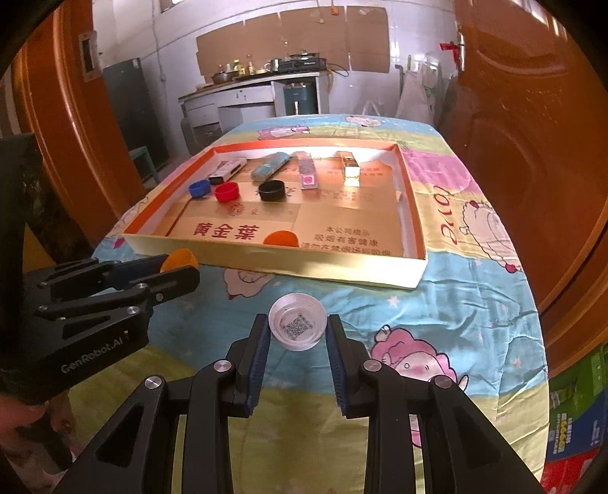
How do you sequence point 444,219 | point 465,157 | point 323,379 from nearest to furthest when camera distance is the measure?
point 323,379 < point 444,219 < point 465,157

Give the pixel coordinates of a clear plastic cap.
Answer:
(297, 327)

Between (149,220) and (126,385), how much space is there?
0.199 m

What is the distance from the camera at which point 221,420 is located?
0.184 ft

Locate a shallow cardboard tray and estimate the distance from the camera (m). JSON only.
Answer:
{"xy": [342, 272], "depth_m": 0.166}

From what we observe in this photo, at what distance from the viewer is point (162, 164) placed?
7.724 ft

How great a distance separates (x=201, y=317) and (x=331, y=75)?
207.4 cm

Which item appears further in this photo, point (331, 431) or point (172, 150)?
point (172, 150)

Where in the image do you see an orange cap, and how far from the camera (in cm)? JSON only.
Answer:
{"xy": [179, 259], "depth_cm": 15.9}

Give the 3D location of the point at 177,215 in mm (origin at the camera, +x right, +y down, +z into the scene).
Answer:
(-153, -56, 263)

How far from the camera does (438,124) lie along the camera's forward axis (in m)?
1.133

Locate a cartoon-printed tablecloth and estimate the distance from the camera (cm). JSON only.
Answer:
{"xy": [456, 304], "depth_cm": 15.0}

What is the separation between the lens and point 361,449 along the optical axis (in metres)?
0.096

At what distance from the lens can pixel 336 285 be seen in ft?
0.561

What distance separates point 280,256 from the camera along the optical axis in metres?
0.170

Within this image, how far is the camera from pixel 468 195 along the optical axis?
0.809 ft

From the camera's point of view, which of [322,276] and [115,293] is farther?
[322,276]

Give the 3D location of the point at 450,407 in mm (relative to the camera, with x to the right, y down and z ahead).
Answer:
(48, 47, 52)

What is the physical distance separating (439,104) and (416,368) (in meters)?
1.606

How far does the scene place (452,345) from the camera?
12.9 cm

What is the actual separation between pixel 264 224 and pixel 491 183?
28.64 inches
